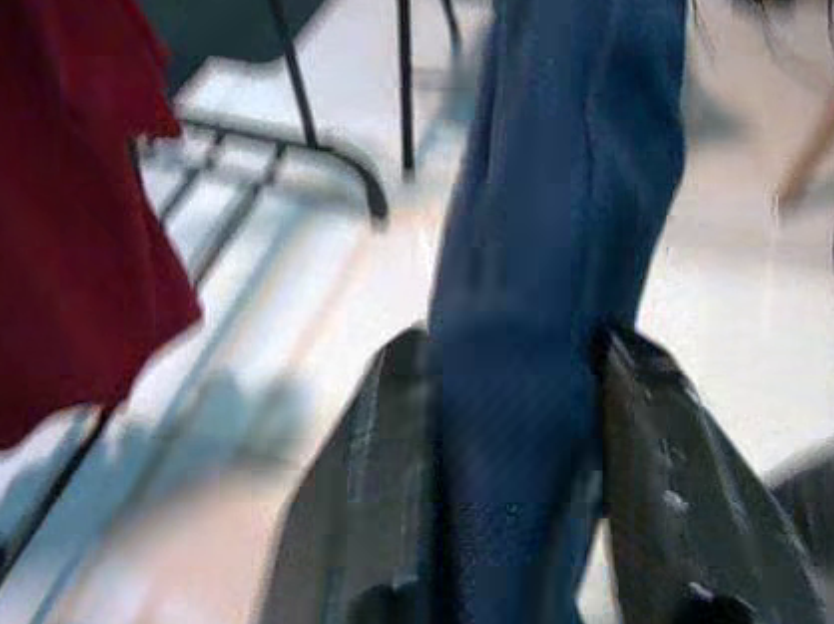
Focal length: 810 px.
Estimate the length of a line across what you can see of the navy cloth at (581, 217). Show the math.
Physical size ≈ 3.2 cm
Edges: (452, 200), (661, 229)
Apparent size = √((661 − 452)² + (229 − 200)²) = 211 px
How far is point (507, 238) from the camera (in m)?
0.103
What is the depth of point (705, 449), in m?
0.078
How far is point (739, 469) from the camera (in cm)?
7.8
